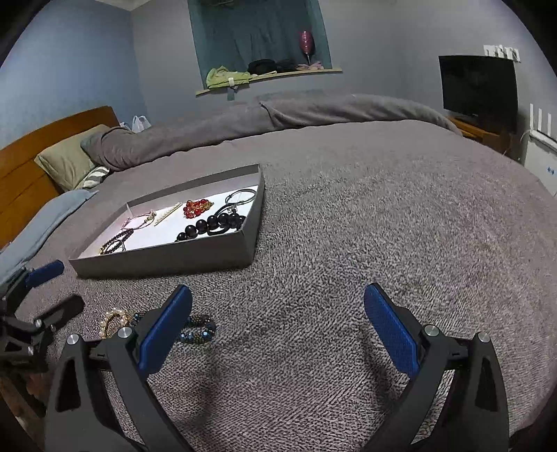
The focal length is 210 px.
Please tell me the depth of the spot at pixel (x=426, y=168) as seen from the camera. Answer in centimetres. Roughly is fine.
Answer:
about 28 centimetres
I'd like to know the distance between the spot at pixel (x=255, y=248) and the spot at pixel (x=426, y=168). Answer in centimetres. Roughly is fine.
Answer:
about 31 centimetres
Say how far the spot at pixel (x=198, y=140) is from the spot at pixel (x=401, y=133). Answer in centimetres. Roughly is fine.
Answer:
about 75 centimetres
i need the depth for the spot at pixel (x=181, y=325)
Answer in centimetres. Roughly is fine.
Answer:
about 9 centimetres
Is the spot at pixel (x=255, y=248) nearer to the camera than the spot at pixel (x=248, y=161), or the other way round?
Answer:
the spot at pixel (x=255, y=248)
